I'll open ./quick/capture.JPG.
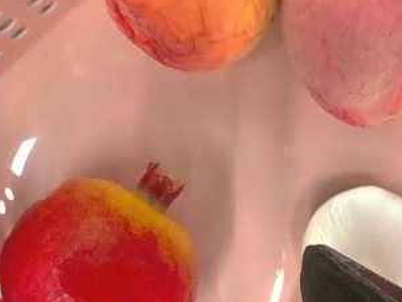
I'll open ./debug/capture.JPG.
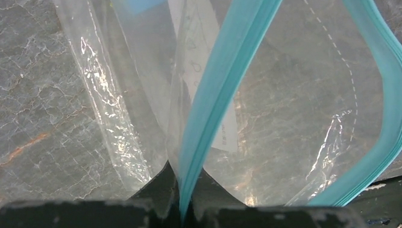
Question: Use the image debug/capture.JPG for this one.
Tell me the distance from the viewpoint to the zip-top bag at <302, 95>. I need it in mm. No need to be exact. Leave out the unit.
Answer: 300

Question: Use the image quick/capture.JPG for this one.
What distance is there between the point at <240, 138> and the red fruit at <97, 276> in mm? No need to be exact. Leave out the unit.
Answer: 94

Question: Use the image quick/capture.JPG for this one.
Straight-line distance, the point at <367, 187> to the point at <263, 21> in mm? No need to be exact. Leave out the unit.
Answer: 85

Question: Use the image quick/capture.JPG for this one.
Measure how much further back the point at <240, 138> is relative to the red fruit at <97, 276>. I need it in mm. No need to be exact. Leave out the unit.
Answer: 63

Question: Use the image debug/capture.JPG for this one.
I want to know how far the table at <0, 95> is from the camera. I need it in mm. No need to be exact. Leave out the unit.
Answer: 248

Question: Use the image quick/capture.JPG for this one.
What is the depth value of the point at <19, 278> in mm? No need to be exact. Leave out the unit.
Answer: 192

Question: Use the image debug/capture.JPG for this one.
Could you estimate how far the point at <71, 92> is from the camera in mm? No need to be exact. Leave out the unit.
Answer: 259

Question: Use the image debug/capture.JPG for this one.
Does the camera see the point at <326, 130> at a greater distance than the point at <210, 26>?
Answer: yes

